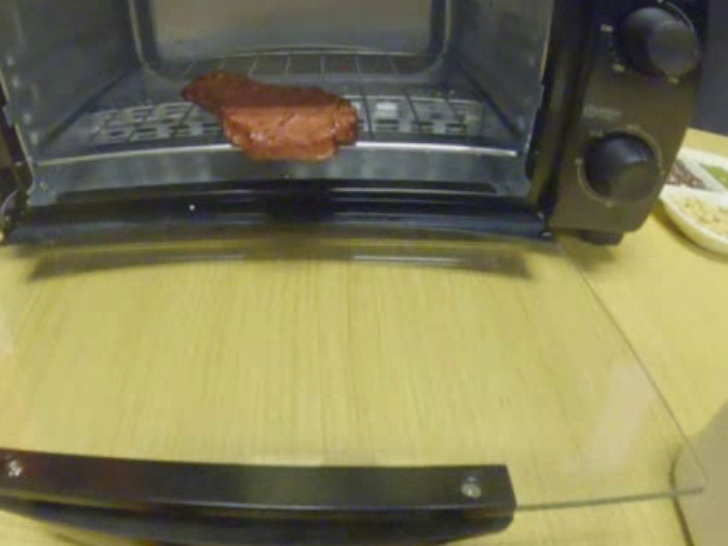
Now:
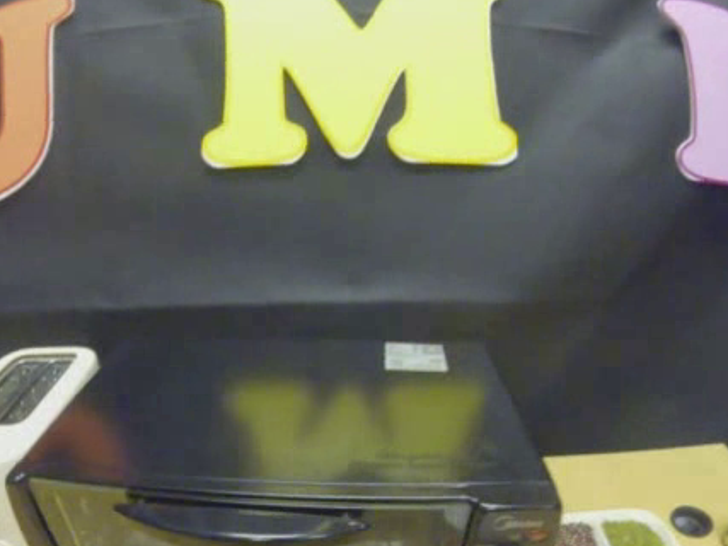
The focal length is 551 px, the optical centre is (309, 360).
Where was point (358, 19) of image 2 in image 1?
out of view
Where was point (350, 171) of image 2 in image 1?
out of view
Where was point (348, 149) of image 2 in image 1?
out of view
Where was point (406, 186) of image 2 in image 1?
out of view
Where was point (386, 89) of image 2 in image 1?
out of view
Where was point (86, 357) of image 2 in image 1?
out of view
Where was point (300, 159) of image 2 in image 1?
out of view
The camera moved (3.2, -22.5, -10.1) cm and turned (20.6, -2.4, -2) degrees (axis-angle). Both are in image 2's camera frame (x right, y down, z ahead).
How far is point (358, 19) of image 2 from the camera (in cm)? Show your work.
Match in image 1: out of view, so can't triangulate
Depth by eye ≈ 49.7 cm
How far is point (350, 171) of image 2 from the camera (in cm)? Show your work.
Match in image 1: out of view, so can't triangulate
Depth by eye ≈ 57.0 cm
